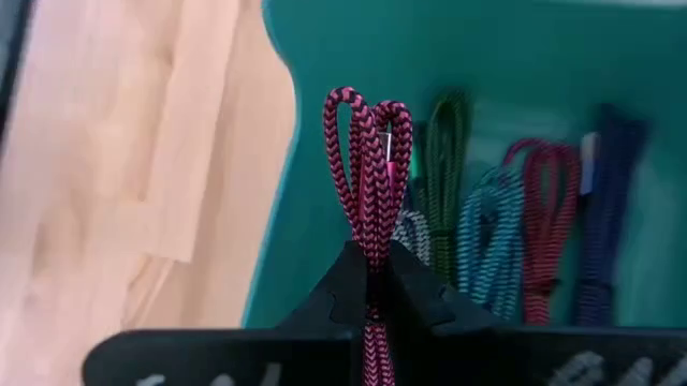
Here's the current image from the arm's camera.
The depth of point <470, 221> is 172mm.
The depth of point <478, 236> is 170mm.
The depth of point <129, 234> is 247mm.
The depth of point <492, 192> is 173mm.
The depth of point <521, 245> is 170mm.
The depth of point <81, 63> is 276mm.
